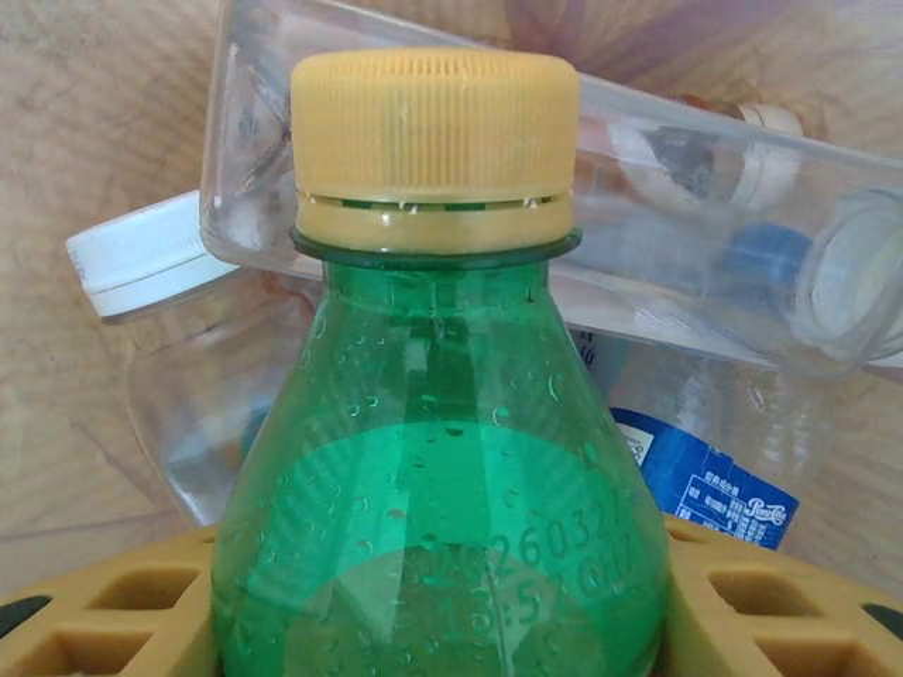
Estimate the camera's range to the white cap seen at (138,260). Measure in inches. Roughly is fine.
4
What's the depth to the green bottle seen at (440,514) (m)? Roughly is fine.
0.06
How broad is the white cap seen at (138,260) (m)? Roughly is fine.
0.02
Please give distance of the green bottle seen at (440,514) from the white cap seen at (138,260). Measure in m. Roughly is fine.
0.09
